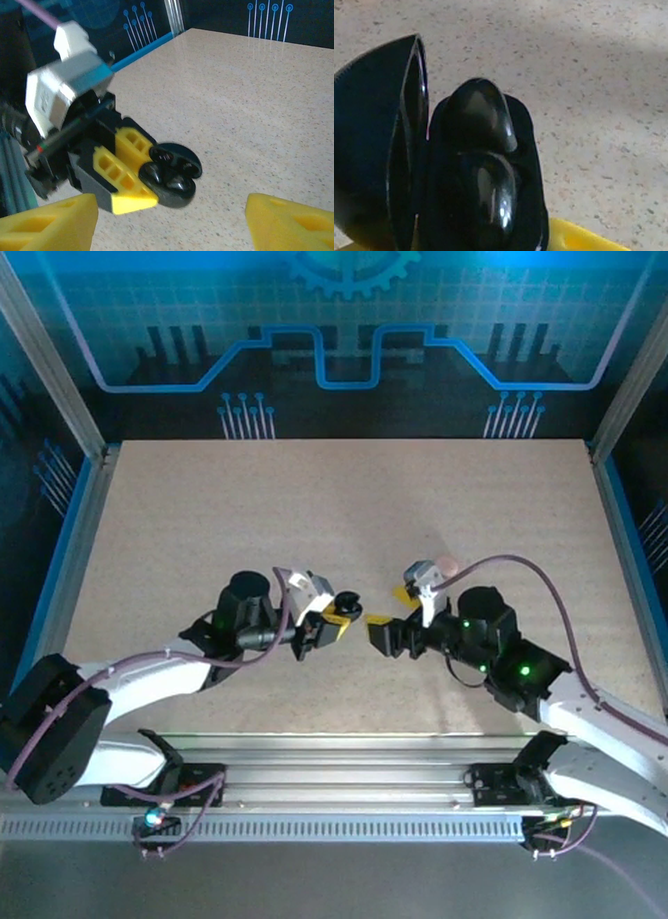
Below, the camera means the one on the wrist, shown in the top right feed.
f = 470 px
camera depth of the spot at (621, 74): 339 mm
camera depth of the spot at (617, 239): 260 mm
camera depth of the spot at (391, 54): 78 mm
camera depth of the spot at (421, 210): 72 mm
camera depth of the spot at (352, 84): 71 mm
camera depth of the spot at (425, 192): 73 mm
